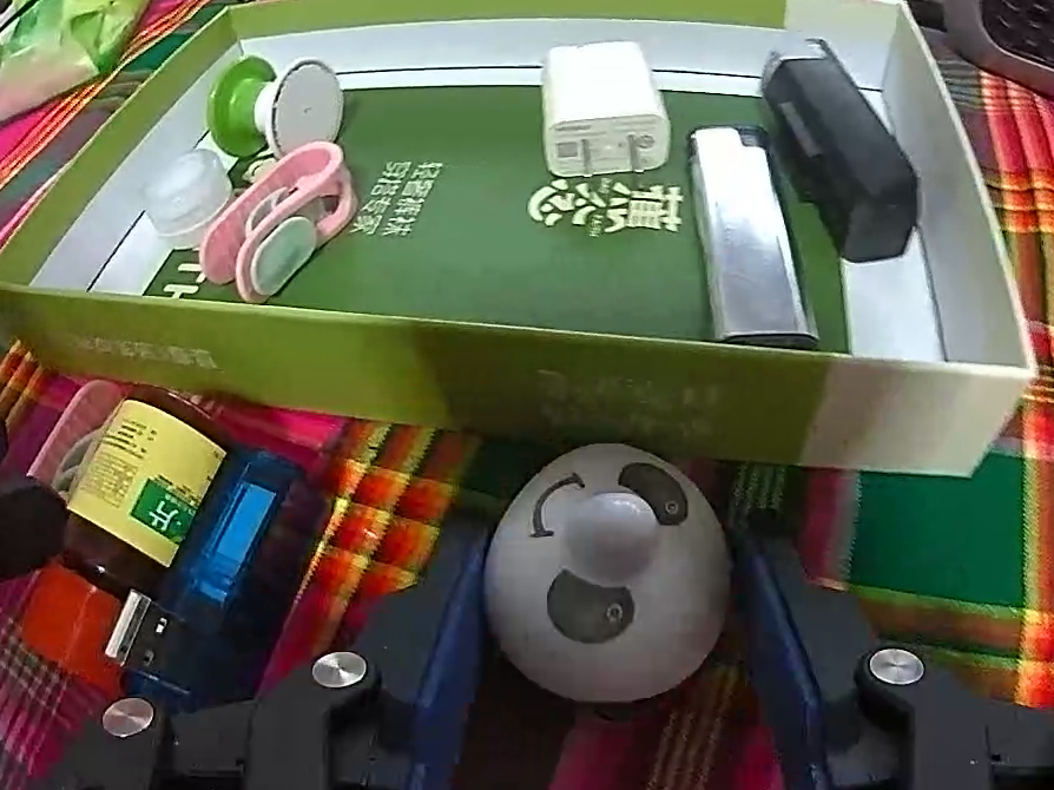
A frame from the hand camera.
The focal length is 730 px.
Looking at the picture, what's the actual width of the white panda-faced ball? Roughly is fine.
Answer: Looks like 37 mm.
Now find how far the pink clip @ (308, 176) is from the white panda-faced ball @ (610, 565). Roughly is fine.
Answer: They're about 141 mm apart.
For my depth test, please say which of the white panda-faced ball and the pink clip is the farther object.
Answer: The pink clip is the more distant one.
